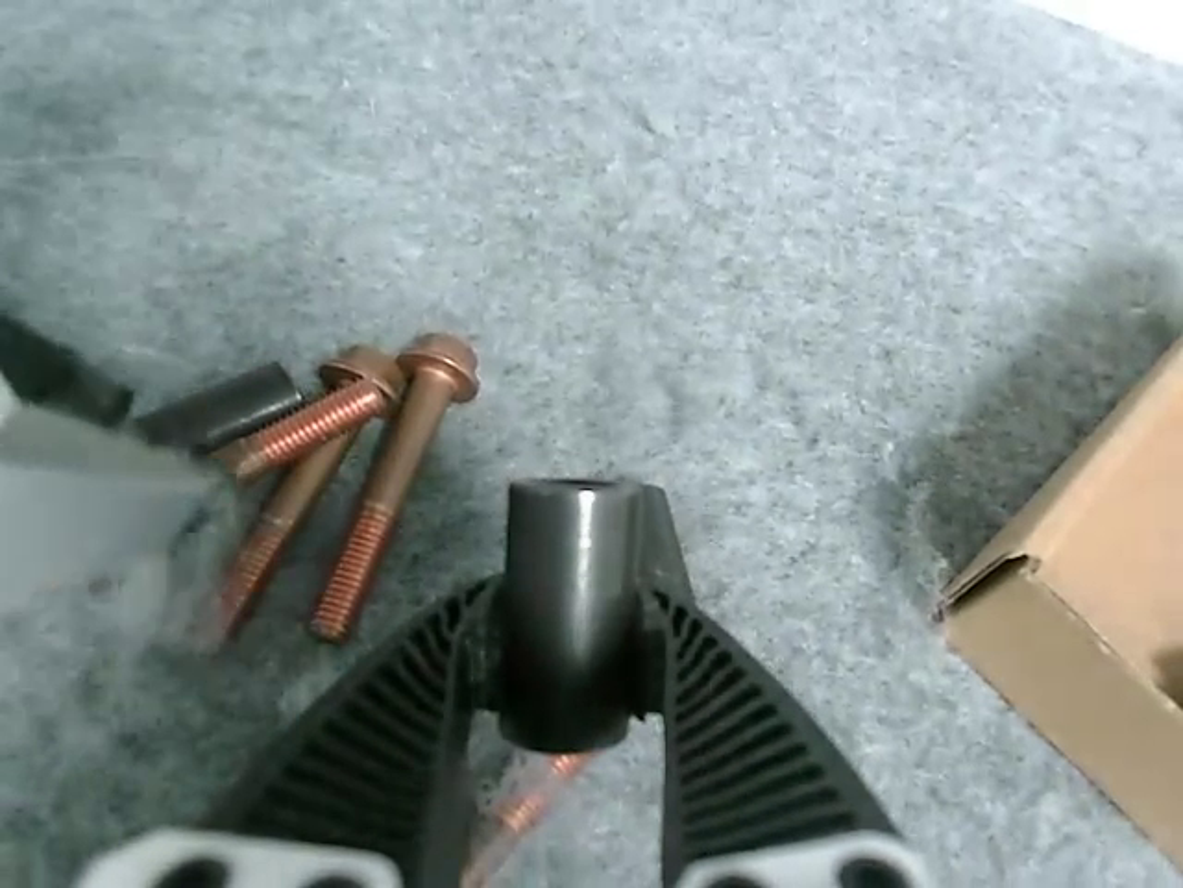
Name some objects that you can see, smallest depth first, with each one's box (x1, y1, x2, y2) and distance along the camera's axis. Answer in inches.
1. copper bolt: [462, 755, 593, 888]; 6.0 in
2. cardboard box: [939, 340, 1183, 868]; 6.1 in
3. copper bolt: [220, 429, 360, 638]; 6.5 in
4. copper bolt: [213, 346, 403, 481]; 7.2 in
5. copper bolt: [311, 333, 479, 642]; 7.5 in

